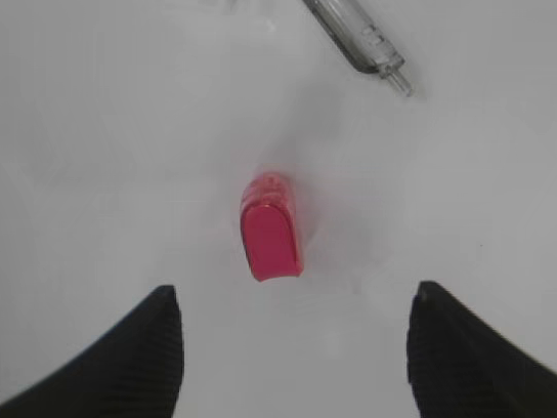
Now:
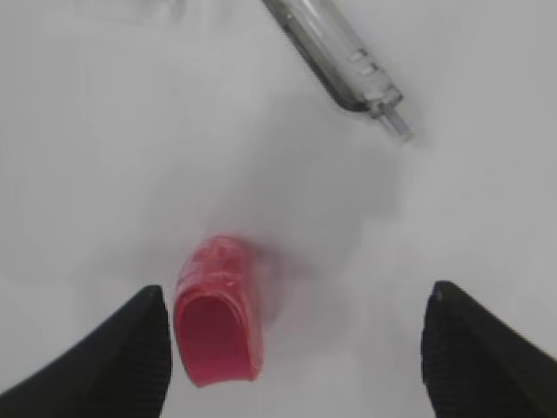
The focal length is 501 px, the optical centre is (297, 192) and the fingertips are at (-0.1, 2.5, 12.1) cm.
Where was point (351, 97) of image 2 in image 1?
[365, 62]
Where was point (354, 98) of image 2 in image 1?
[367, 63]
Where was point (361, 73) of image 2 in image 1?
[372, 43]
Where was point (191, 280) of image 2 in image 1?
[252, 198]
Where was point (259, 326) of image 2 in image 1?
[300, 242]
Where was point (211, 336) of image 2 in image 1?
[268, 239]
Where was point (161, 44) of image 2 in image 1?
[222, 26]
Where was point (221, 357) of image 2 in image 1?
[276, 256]
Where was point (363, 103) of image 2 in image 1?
[374, 67]
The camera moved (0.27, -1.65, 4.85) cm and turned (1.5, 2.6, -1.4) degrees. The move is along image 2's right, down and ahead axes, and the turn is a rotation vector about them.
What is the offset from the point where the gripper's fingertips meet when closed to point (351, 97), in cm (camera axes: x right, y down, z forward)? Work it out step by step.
Same point in image 1: (365, 62)
Lens distortion: small
With the camera's turn undone = (365, 62) rotated by (-1.5, -2.6, 1.4) degrees = (345, 78)
Parallax in y = 78 - 97 = -19 px
Pixels from centre = 78 - 192 = -114 px
Depth = (focal length × move down - pixels from centre × move ahead) / parallax = (501 × (-1.65) - (-114) × 4.85) / (-19) = (-826.65 - (-552.9)) / (-19) = -273.75 / (-19) = 14.4 cm
Right of the camera = (x - centre x) × depth / focal length = (351 - 297) × 14.4 / 501 = 1.6 cm
Down from the camera = (y - centre y) × depth / focal length = (97 - 192) × 14.4 / 501 = -2.7 cm
From the fingertips = (right, down, depth) - fingertips = (1.6, -2.7, 14.4) - (-0.1, 2.5, 12.1) = (1.7, -5.2, 2.3) cm
Would closing now pinch that exact spot? no
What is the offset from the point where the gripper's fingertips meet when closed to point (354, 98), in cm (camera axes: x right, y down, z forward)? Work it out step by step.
Same point in image 1: (367, 63)
Lens distortion: small
With the camera's turn undone = (367, 63) rotated by (-1.5, -2.6, 1.4) degrees = (347, 79)
Parallax in y = 79 - 98 = -19 px
Pixels from centre = 79 - 192 = -113 px
Depth = (focal length × move down - pixels from centre × move ahead) / parallax = (501 × (-1.65) - (-113) × 4.85) / (-19) = (-826.65 - (-548.05)) / (-19) = -278.6 / (-19) = 14.7 cm
Right of the camera = (x - centre x) × depth / focal length = (354 - 297) × 14.7 / 501 = 1.7 cm
Down from the camera = (y - centre y) × depth / focal length = (98 - 192) × 14.7 / 501 = -2.8 cm
From the fingertips = (right, down, depth) - fingertips = (1.7, -2.8, 14.7) - (-0.1, 2.5, 12.1) = (1.8, -5.3, 2.6) cm
Would closing now pinch that exact spot? no
